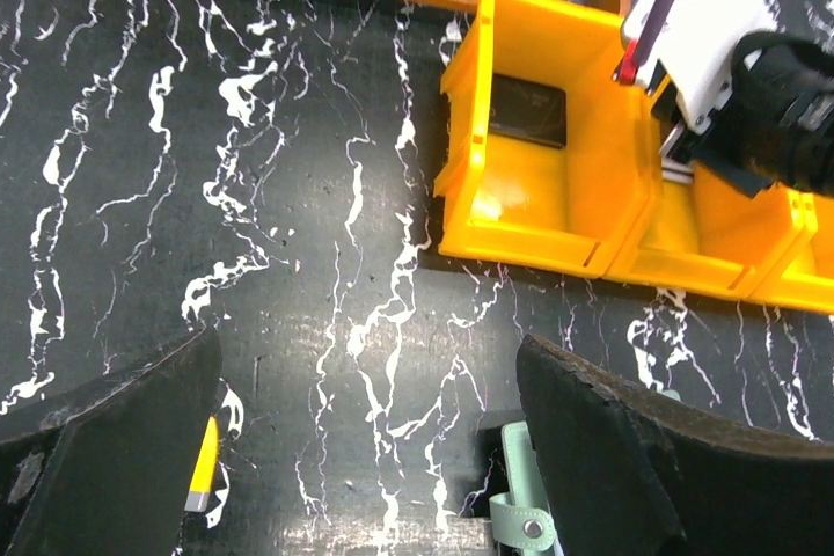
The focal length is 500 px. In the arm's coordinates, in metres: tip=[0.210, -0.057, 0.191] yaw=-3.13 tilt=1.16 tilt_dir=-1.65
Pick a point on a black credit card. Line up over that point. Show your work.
Black credit card: at (522, 110)
Where the gripper would land: (307, 386)
Offset right in the image ≈ 0.162 m
Offset up in the image ≈ 0.217 m
Image right, in the arm's axes = (cos(yaw), sin(yaw)) = (cos(-3.13), sin(-3.13)) = (-1.000, -0.012)
Image up, in the arm's axes = (-sin(yaw), cos(yaw)) = (0.012, -1.000)
Move = offset right × image right + offset up × image up = 0.162 × (-1.000, -0.012) + 0.217 × (0.012, -1.000) = (-0.159, -0.219) m
New position = tip + move = (0.210, -0.057) + (-0.159, -0.219) = (0.051, -0.276) m
Length of the move = √((-0.159)² + (-0.219)²) = 0.271 m
Lined up before moving (within 0.02 m)? 0.271 ≥ 0.02, so no
